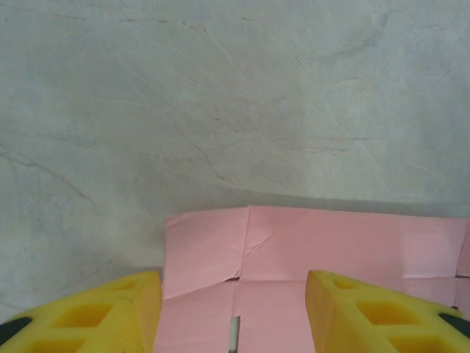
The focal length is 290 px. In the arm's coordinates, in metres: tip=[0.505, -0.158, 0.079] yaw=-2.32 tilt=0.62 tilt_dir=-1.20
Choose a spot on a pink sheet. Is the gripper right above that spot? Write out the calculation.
Pink sheet: pixel (330, 242)
Spot straight below the gripper: (202, 259)
Offset right in the picture ≈ 0.073 m
Offset up in the picture ≈ 0.005 m
Picture right, in the arm's axes = (cos(yaw), sin(yaw)) = (cos(-2.32), sin(-2.32)) = (-0.681, -0.732)
Picture up, in the arm's axes = (-sin(yaw), cos(yaw)) = (0.732, -0.681)
Move = offset right × picture right + offset up × picture up = 0.073 × (-0.681, -0.732) + 0.005 × (0.732, -0.681) = (-0.046, -0.057) m
Target = tip + move = (0.505, -0.158) + (-0.046, -0.057) = (0.459, -0.215) m
Distance to move = √((-0.046)² + (-0.057)²) = 0.073 m
Lined up (within 0.02 m)? 0.073 ≥ 0.02, so no
